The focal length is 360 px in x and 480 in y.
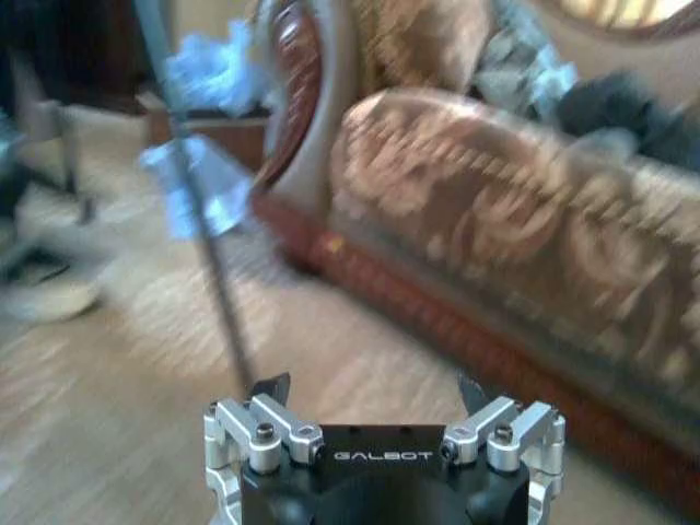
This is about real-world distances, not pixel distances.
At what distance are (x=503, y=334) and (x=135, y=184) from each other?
4.094 ft

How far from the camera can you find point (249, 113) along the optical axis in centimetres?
145.7

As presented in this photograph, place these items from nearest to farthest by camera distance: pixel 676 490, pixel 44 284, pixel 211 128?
pixel 676 490 < pixel 44 284 < pixel 211 128

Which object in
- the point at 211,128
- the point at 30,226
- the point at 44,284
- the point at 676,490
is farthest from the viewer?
the point at 211,128

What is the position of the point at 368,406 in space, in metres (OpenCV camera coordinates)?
(0.032, 0.227, 0.777)

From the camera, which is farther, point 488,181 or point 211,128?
point 211,128

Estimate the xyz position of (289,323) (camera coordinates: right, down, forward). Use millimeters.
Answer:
(-165, 107, 918)

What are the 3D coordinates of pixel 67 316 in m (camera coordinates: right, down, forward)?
(-0.617, 0.079, 0.760)

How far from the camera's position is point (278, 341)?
0.861 m

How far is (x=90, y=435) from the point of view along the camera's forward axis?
0.596m

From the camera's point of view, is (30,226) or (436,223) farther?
(30,226)

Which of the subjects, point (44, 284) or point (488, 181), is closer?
point (488, 181)

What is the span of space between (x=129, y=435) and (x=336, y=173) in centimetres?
55.1

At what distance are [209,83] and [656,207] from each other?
4.496 feet

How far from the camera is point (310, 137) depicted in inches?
35.48

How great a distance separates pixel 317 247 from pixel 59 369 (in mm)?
577

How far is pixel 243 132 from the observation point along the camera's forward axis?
4.760 ft

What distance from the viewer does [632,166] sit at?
603 mm

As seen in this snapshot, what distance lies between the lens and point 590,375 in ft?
2.214

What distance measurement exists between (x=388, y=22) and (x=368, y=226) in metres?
0.343

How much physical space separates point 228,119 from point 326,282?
693 millimetres

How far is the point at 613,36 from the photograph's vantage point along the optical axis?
4.046ft

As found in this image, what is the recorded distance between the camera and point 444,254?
0.700 m
